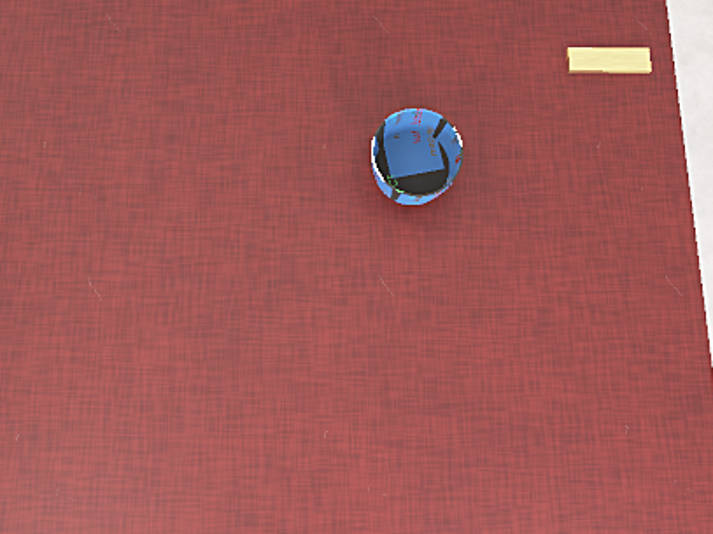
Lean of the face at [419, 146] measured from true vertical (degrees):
90°
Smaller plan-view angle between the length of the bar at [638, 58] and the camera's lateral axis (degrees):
0°
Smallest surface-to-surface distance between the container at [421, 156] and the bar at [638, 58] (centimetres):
13.5 cm
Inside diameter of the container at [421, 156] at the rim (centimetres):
7.1 cm
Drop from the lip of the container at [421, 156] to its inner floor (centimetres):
3.6 cm
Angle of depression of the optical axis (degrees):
80°
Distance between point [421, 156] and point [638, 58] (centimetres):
21.9 cm
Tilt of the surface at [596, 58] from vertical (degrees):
90°
